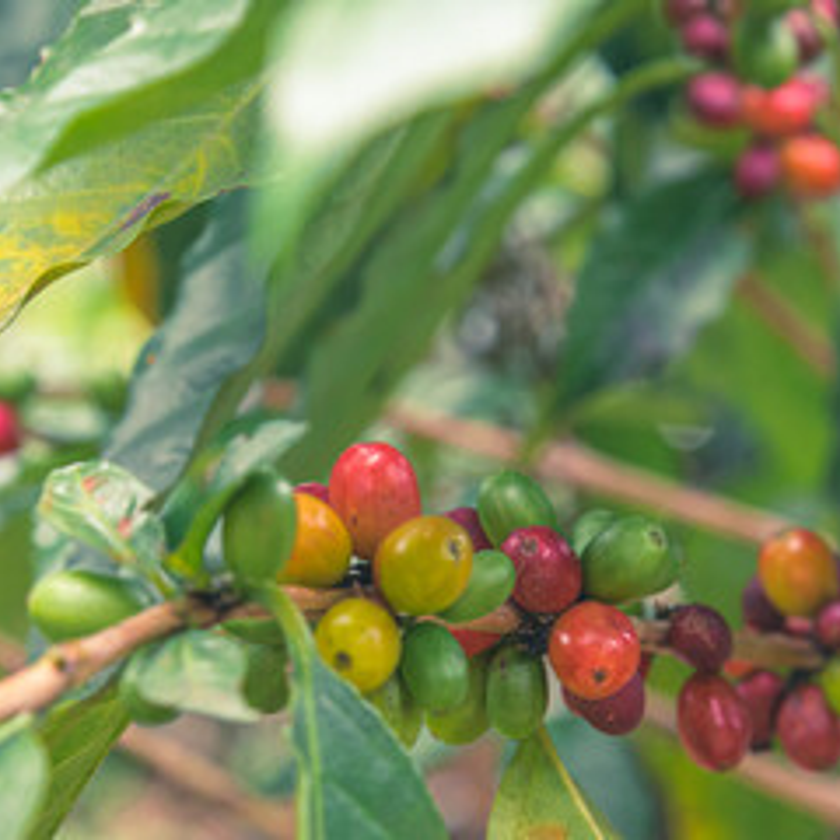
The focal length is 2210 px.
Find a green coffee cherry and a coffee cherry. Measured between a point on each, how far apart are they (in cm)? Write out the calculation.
Green coffee cherry: at (260, 526), depth ≈ 26.8 cm
Coffee cherry: at (372, 495), depth ≈ 30.0 cm
Difference in the image plane ≈ 1.2 cm
Depth difference = 30.0 − 26.8 = 3.2 cm
Distance = √(difference in the image plane² + depth difference²) = √(1.2² + 3.2²) = 3.4 cm
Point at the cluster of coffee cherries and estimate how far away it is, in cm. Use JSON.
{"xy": [463, 596], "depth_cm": 28.9}
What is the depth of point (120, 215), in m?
0.298
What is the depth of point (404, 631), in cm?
29.4
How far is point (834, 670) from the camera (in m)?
0.344
